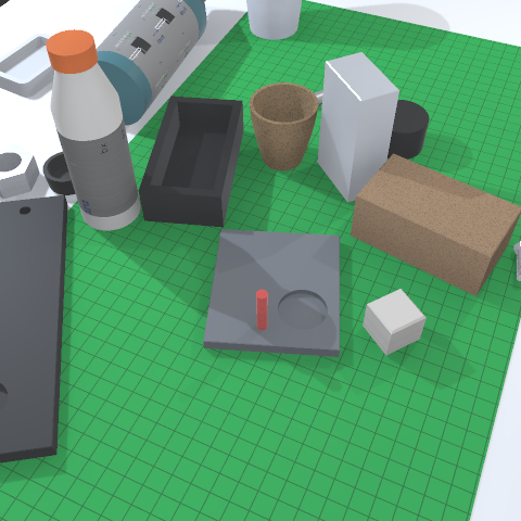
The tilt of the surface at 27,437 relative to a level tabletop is 0°.
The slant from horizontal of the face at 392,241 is 90°.
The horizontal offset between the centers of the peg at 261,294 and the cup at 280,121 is 0.181 meters.
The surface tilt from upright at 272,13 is 6°.
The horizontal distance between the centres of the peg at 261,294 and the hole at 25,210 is 0.212 meters.
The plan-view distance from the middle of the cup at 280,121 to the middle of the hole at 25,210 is 0.214 meters.
